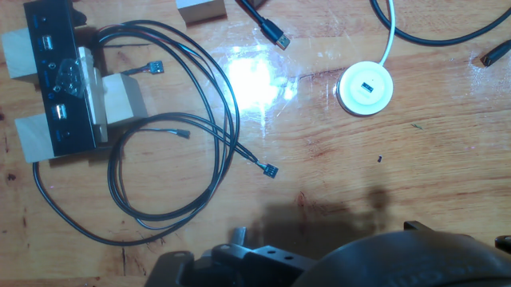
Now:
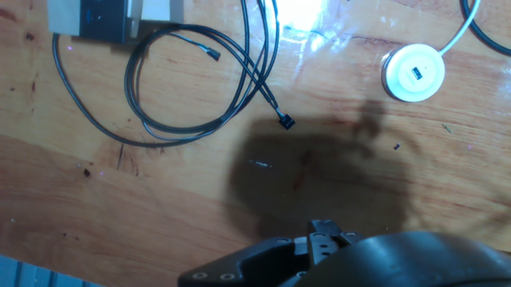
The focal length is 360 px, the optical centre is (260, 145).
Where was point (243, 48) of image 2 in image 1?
[208, 119]
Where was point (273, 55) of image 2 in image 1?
[236, 116]
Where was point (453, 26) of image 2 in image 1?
[382, 38]
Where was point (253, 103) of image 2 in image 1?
[234, 164]
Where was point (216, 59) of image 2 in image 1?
[187, 137]
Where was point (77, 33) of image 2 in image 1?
[52, 155]
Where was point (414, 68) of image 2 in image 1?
[363, 84]
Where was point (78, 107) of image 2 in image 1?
[71, 226]
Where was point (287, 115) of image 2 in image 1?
[268, 165]
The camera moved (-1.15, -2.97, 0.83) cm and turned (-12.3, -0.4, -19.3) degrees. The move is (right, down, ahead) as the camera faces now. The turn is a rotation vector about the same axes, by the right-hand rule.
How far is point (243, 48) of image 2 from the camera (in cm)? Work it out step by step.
Match in image 1: (208, 119)
Lens distortion: small
Corrected for the turn = (208, 119) rotated by (12.3, 0.4, 19.3) degrees = (234, 24)
Shift in y = 24 - 48 = -24 px
Pixels from centre = 24 - 145 = -121 px
Depth = (focal length · move down - pixels from centre · move ahead) / shift = (360 · (-2.97) - (-121) · 0.83) / (-24) = (-1069.2 - (-100.43)) / (-24) = -968.77 / (-24) = 40.4 cm
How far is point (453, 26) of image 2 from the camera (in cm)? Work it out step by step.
Match in image 1: (382, 38)
Lens distortion: small
Corrected for the turn = (382, 38) rotated by (12.3, 0.4, 19.3) degrees = (439, 1)
Shift in y = 1 - 26 = -25 px
Pixels from centre = 1 - 145 = -144 px
Depth = (focal length · move down - pixels from centre · move ahead) / shift = (360 · (-2.97) - (-144) · 0.83) / (-25) = (-1069.2 - (-119.52)) / (-25) = -949.68 / (-25) = 38.0 cm
